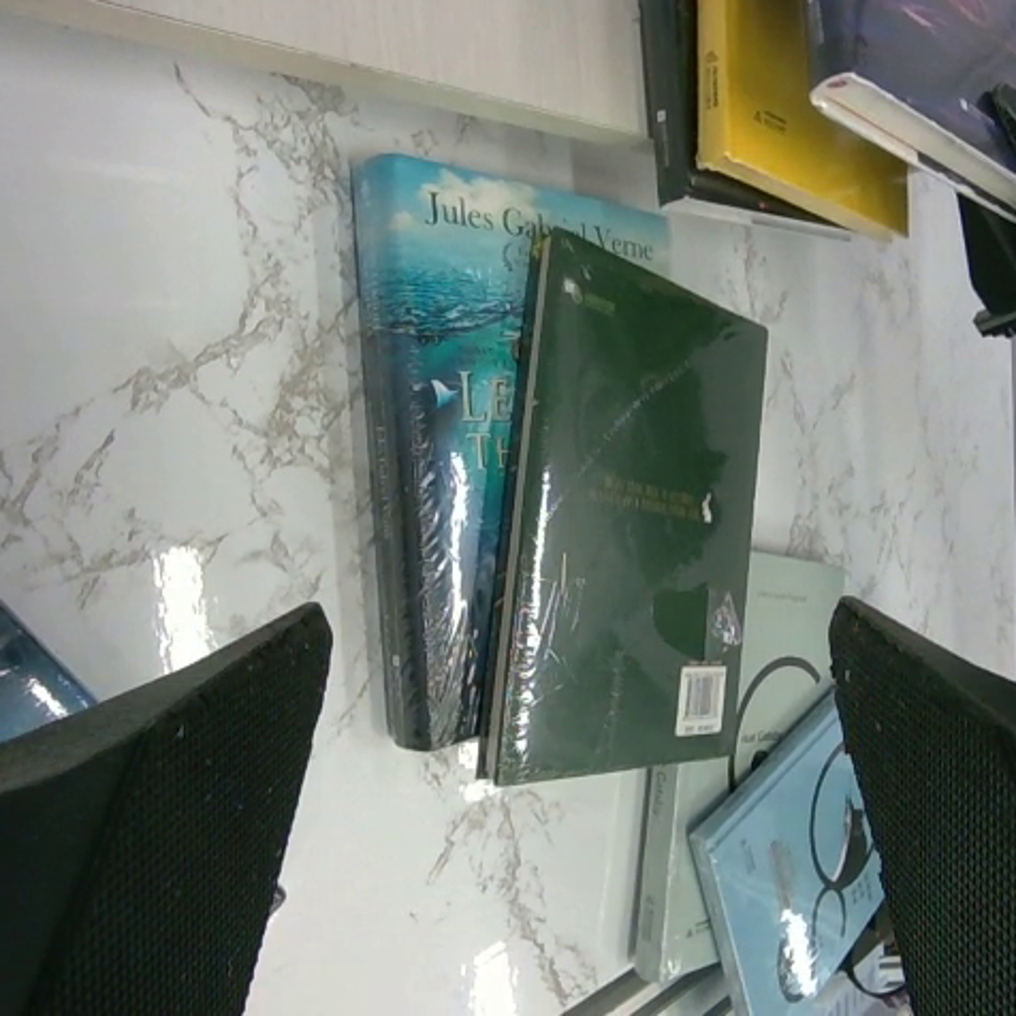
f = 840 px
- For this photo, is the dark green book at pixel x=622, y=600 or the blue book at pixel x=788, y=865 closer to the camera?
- the dark green book
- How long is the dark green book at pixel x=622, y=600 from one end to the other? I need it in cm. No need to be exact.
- ~21 cm
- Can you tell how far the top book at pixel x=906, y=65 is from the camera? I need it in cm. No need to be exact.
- ~28 cm
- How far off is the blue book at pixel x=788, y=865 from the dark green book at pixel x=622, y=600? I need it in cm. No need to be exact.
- ~21 cm
